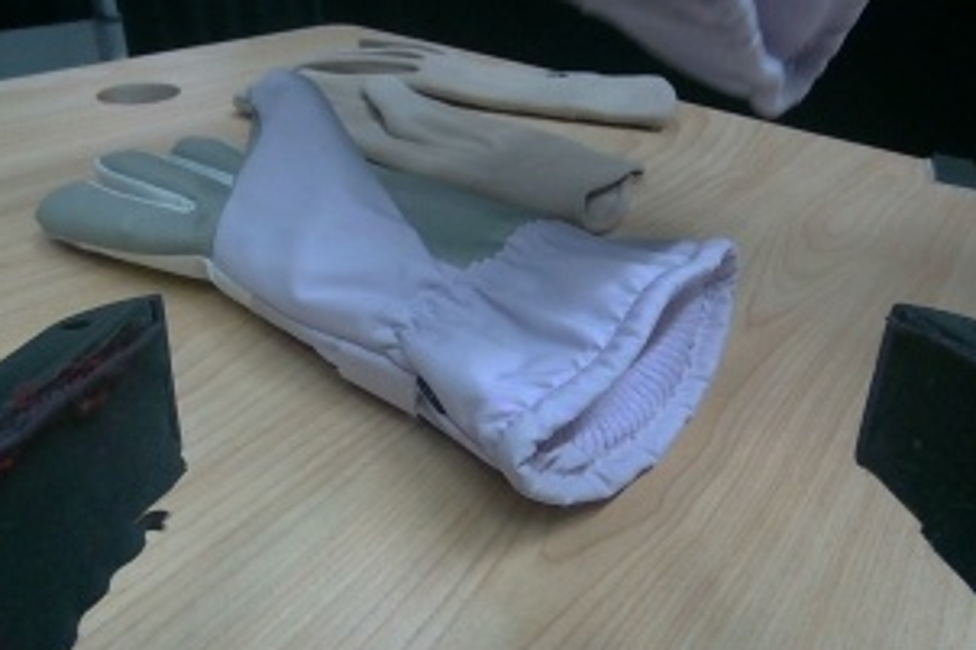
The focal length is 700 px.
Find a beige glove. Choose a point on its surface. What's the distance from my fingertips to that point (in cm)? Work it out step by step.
Where the fingertips would meet: pixel (516, 341), depth ≈ 11.2 cm
Beige glove: pixel (505, 85), depth ≈ 43.7 cm
Forward = object depth − fingertip depth = 43.7 − 11.2 = 32.5 cm
Right of the fingertips ≈ 2.5 cm
Down from the fingertips ≈ -14.0 cm
Straight-line distance = √(forward² + right² + down²) = √(32.5² + 2.5² + (-14.0)²) = 35.5 cm
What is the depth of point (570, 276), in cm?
18.9
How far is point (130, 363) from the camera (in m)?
0.076
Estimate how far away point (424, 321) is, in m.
0.182
